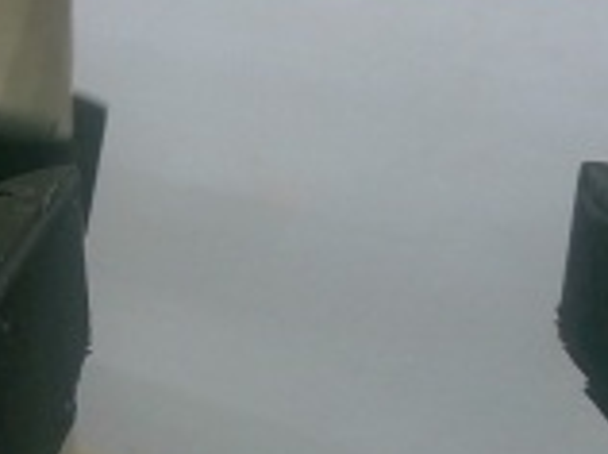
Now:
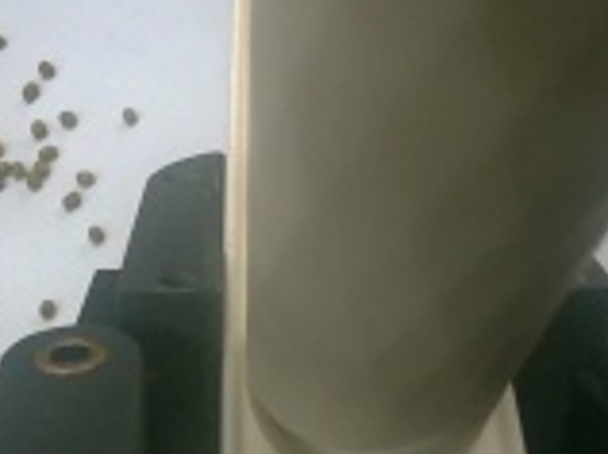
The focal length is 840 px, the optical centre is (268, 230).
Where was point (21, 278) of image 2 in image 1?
out of view
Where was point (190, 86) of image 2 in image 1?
out of view
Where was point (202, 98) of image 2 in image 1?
out of view
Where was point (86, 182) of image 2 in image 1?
out of view
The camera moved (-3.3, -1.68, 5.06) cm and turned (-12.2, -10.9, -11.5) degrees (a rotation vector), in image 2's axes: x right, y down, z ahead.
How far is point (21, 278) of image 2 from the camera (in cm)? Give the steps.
Match in image 1: out of view, so can't triangulate
Depth ≈ 21.6 cm
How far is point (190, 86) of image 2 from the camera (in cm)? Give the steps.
Match in image 1: out of view, so can't triangulate
Depth ≈ 24.1 cm
